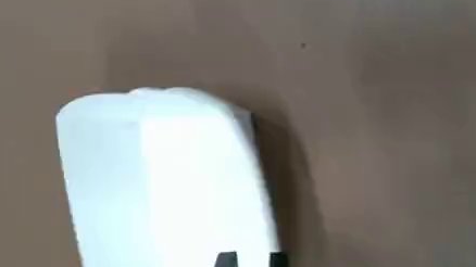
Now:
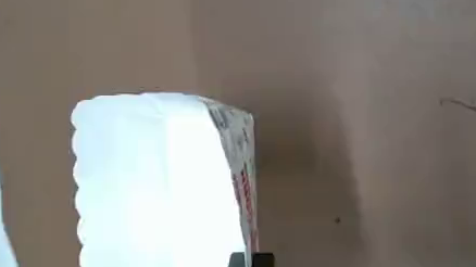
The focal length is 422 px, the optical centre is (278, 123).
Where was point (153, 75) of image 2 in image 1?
out of view
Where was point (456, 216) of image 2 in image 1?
out of view
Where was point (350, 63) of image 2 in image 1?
out of view
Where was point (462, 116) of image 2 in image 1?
out of view
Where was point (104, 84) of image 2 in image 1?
out of view
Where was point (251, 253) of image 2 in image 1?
on the gripper
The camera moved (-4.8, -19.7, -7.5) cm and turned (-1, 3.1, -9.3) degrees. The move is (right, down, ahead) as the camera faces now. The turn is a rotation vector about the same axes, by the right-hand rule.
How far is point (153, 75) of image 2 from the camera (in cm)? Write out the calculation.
Same point in image 1: out of view, so can't triangulate
Depth by eye: about 28.6 cm
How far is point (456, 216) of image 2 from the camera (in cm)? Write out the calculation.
Same point in image 1: out of view, so can't triangulate
Depth by eye: about 22.7 cm
